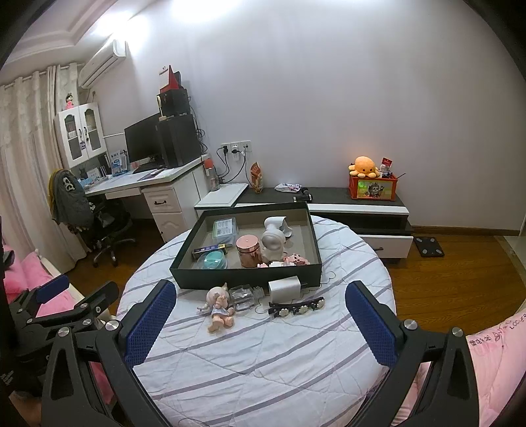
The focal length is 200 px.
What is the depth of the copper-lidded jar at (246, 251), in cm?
39.1
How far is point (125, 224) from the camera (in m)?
1.848
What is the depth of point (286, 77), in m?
1.115
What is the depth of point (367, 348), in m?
0.215
